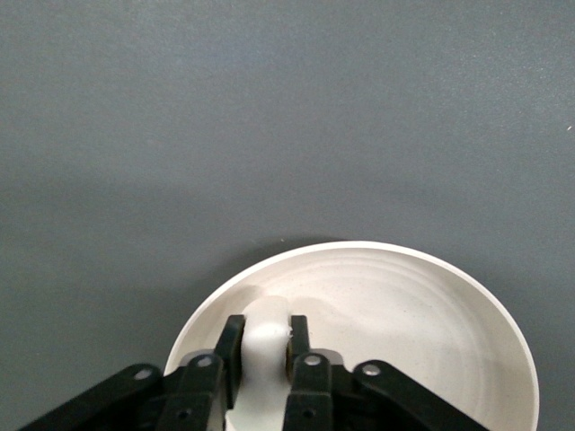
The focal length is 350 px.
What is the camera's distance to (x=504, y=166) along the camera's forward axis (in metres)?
0.181

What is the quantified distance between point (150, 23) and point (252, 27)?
5.1 cm

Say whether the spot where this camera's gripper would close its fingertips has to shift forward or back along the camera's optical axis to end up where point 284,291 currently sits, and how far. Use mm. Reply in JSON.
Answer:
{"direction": "forward", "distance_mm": 26}

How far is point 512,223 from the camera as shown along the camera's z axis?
187 millimetres

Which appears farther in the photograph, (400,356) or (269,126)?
(400,356)

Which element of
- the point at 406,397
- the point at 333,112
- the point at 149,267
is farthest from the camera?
the point at 149,267

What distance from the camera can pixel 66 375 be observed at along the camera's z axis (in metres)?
0.215

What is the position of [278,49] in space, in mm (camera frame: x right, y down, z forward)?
(-6, -84, 172)

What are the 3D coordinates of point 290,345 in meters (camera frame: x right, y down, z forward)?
(0.000, 0.048, 0.133)

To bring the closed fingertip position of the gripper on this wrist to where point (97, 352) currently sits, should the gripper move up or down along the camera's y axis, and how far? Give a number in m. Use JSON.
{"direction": "down", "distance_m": 0.019}

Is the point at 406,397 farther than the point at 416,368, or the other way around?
the point at 416,368

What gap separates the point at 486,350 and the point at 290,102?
0.171 m

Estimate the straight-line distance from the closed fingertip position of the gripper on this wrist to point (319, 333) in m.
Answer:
0.044

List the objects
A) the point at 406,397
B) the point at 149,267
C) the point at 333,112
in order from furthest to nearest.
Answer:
the point at 149,267
the point at 333,112
the point at 406,397

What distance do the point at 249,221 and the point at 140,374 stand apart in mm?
98

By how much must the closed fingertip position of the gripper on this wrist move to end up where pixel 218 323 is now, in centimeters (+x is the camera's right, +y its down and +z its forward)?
(-2.9, -0.5, 2.7)

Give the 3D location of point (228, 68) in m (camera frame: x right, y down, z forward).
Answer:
(-0.031, -0.076, 0.174)

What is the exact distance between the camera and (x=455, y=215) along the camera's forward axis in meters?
0.187

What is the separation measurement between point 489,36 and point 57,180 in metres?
0.235

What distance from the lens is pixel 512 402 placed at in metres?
0.188

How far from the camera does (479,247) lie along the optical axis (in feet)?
0.626

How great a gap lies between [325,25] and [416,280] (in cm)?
13.9

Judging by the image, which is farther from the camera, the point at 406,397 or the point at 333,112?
the point at 333,112

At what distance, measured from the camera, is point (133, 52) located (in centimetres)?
17.4

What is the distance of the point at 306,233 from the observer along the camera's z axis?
0.192 m

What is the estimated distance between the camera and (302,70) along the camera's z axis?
0.570 ft

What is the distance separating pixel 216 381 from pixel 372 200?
119mm
